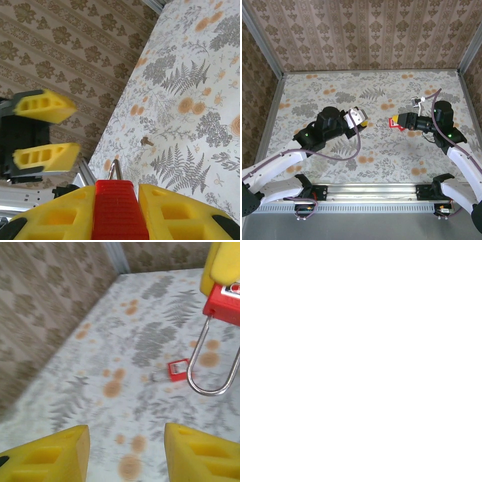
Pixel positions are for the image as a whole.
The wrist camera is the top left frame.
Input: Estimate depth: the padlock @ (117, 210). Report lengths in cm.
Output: 8.0 centimetres
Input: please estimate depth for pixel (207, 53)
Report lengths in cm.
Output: 46.1 centimetres
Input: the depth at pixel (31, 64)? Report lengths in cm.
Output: 69.7 centimetres
